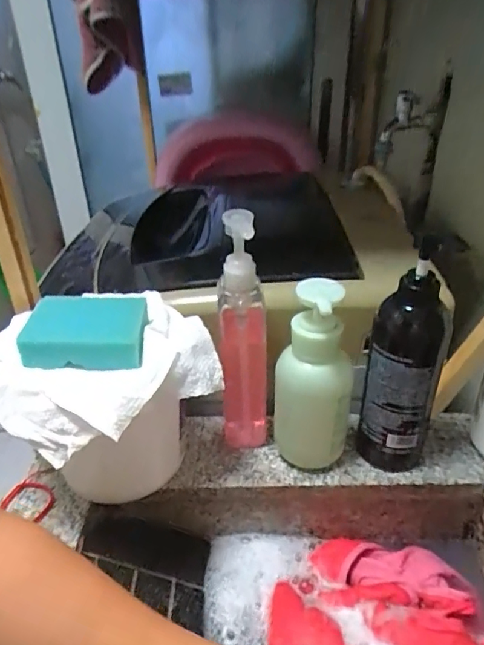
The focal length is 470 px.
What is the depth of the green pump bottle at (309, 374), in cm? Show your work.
Edges: (320, 277), (308, 469)
Actual size: about 18.7 cm
Size in the image = sqrt((320 - 308)^2 + (469 - 277)^2) = 192 px
Depth = focal length * actual size / size in the image = 470 * 18.7 / 192 = 45.8 cm
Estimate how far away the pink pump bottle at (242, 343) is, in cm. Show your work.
Edges: (238, 208), (247, 448)
Actual size: about 24.0 cm
Size in the image = sqrt((247 - 238)^2 + (448 - 208)^2) = 240 px
Depth = focal length * actual size / size in the image = 470 * 24.0 / 240 = 47.0 cm
